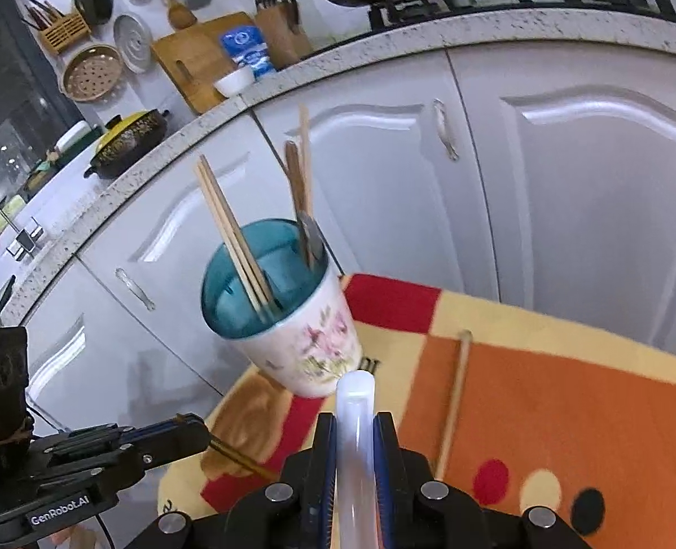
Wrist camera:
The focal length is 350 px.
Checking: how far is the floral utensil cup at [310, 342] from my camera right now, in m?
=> 0.271
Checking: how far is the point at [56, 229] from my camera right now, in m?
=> 0.809
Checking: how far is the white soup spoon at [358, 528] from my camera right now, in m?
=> 0.094
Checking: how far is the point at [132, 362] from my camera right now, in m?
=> 0.567
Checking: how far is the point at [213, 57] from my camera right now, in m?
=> 0.824
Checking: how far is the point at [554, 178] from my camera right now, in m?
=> 0.441
